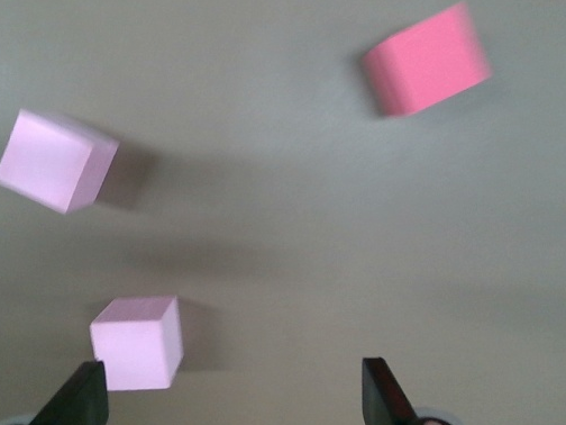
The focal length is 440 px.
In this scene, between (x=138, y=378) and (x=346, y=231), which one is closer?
(x=138, y=378)

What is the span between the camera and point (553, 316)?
43.3 centimetres

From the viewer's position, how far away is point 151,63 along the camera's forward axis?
0.381m

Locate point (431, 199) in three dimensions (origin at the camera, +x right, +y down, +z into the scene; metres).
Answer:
(0.138, -0.012, 0.409)

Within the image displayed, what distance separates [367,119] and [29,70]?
1.014 feet

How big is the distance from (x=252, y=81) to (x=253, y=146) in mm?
58

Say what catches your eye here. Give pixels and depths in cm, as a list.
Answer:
- turned pink block (54, 160): 34.1 cm
- red cube (426, 59): 32.7 cm
- straight-set pink block (137, 342): 35.7 cm

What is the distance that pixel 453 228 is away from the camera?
0.415 m

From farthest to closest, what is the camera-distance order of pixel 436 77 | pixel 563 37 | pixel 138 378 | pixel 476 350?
pixel 476 350 > pixel 563 37 > pixel 138 378 > pixel 436 77

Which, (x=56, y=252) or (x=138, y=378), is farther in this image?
(x=56, y=252)

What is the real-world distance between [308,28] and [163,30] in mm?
128

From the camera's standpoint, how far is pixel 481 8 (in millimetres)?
379

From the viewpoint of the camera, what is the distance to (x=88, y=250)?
41.1 cm

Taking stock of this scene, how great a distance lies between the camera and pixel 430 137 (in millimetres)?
399

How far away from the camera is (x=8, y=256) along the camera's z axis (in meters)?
0.410

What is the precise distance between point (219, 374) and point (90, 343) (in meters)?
0.134

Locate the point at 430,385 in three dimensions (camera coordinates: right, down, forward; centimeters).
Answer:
(14.8, 17.4, 44.4)

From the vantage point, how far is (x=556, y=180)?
408mm
